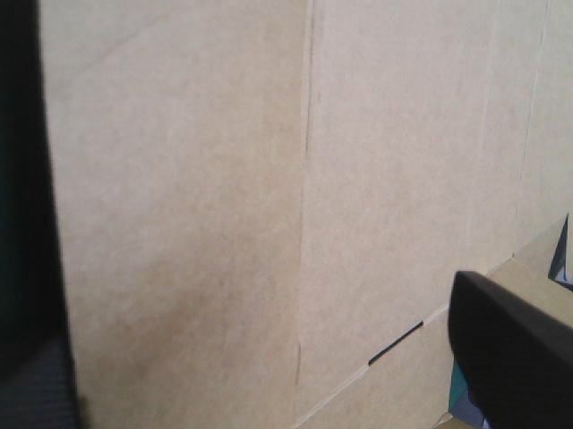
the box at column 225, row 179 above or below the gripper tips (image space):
above
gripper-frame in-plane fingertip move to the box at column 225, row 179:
left by 2.0 centimetres, then up by 2.6 centimetres
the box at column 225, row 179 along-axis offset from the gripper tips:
3.3 centimetres
